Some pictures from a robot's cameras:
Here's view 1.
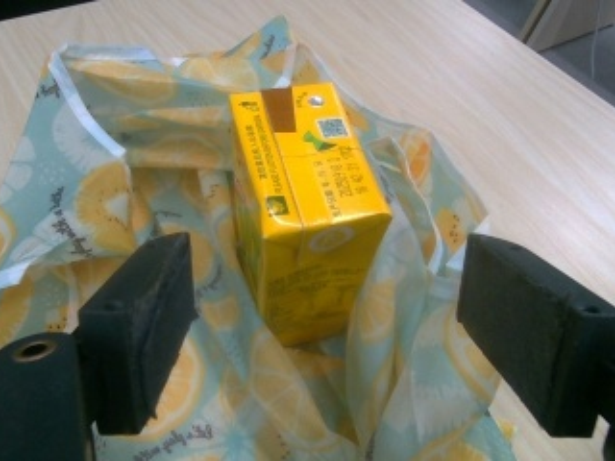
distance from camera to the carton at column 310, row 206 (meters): 0.127
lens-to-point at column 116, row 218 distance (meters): 0.194
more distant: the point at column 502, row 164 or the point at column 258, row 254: point at column 502, row 164
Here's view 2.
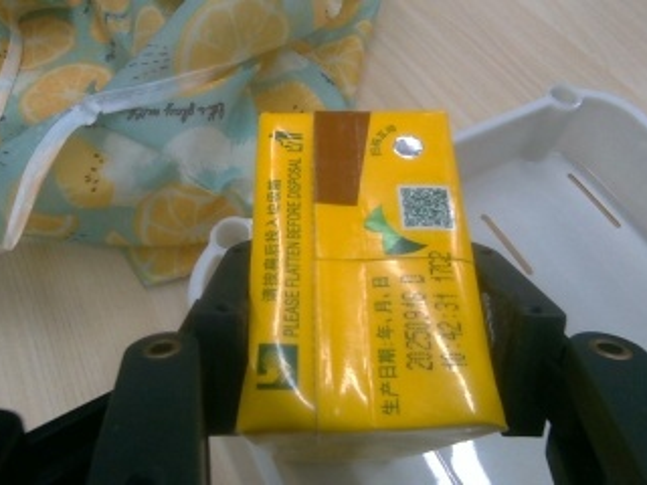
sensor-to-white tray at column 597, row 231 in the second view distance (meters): 0.212
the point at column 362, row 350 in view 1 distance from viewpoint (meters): 0.148
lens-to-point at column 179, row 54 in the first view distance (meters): 0.328
